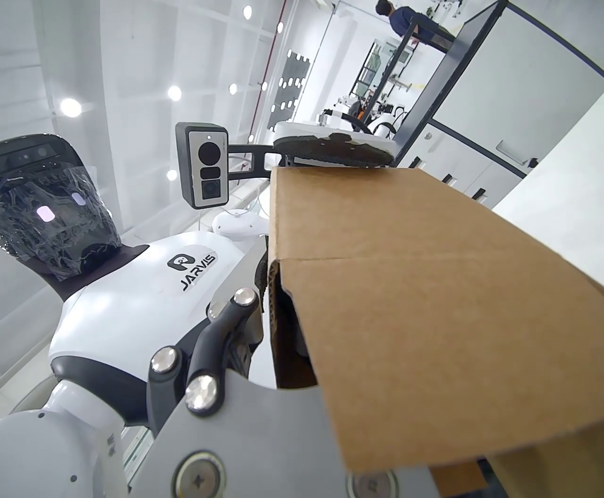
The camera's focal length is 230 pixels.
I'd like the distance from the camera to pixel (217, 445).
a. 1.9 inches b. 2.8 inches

a.

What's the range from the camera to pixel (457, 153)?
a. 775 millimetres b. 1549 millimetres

a.

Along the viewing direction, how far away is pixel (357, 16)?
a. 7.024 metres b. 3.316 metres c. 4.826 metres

c.

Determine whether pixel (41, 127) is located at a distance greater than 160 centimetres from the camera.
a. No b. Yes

b.

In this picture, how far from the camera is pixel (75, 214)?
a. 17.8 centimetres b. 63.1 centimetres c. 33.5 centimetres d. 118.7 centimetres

c.

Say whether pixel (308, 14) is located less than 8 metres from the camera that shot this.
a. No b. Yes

b.

